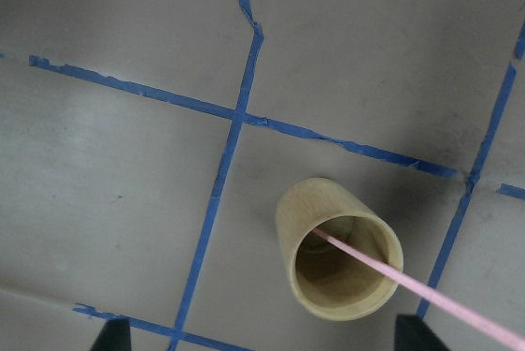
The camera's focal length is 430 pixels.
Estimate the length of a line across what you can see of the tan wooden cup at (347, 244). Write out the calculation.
Physical size ≈ 8.0 cm
Edge pixels: (284, 260), (394, 233)
Size in the image = √((394 − 284)² + (260 − 233)²) = 113 px
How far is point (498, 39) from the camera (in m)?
0.399
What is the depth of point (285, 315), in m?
0.454
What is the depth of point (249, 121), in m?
0.419
